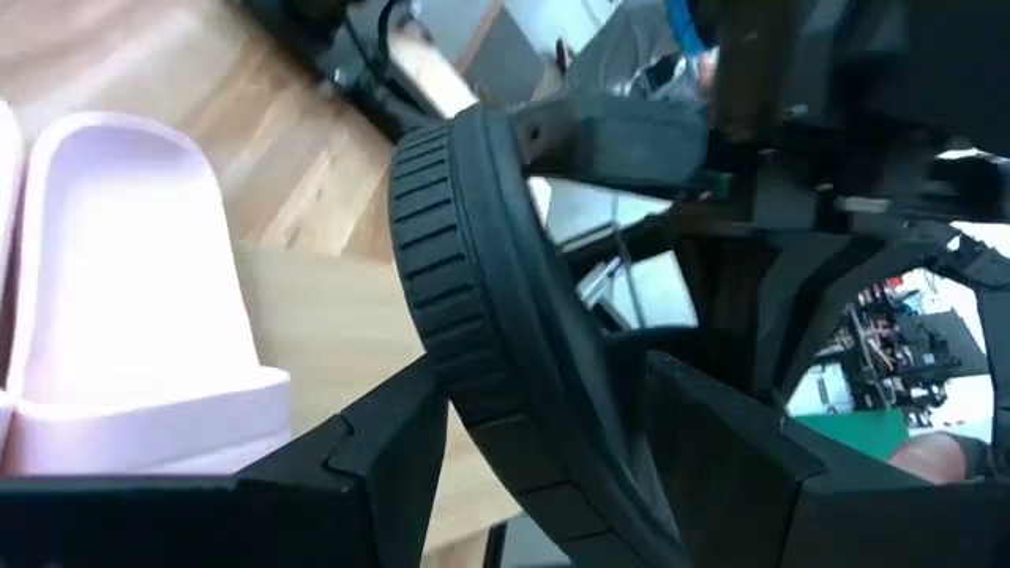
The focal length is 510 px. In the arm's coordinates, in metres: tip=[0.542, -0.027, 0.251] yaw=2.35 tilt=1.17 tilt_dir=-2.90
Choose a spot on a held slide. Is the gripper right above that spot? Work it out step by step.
Held slide: pixel (472, 300)
Going straight down, the gripper lands at: (130, 506)
Gap right in the image ≈ -0.029 m, after correcting for the viewing angle (in raw pixels, the point is right of the landing spot)
Gap up in the image ≈ 0.005 m
Image right, in the arm's axes = (cos(yaw), sin(yaw)) = (cos(2.35), sin(2.35)) = (-0.703, 0.711)
Image up, in the arm's axes = (-sin(yaw), cos(yaw)) = (-0.711, -0.703)
Move = gap right · image right + gap up · image up = -0.029 · (-0.703, 0.711) + 0.005 · (-0.711, -0.703) = (0.017, -0.024) m
Target = tip + move = (0.542, -0.027) + (0.017, -0.024) = (0.559, -0.051) m
Distance to move = √(0.017² + (-0.024)²) = 0.029 m
Lined up (within 0.02 m)? 0.029 ≥ 0.02, so no
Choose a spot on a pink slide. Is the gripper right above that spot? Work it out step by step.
Pink slide: pixel (128, 300)
Going straight down, the gripper lands at: (130, 506)
Gap right in the image ≈ -0.047 m
Gap up in the image ≈ 0.069 m
Image right, in the arm's axes = (cos(yaw), sin(yaw)) = (cos(2.35), sin(2.35)) = (-0.703, 0.711)
Image up, in the arm's axes = (-sin(yaw), cos(yaw)) = (-0.711, -0.703)
Move = gap right · image right + gap up · image up = -0.047 · (-0.703, 0.711) + 0.069 · (-0.711, -0.703) = (-0.016, -0.082) m
Target = tip + move = (0.542, -0.027) + (-0.016, -0.082) = (0.526, -0.109) m
Distance to move = √((-0.016)² + (-0.082)²) = 0.084 m
Lined up (within 0.02 m)? 0.084 ≥ 0.02, so no
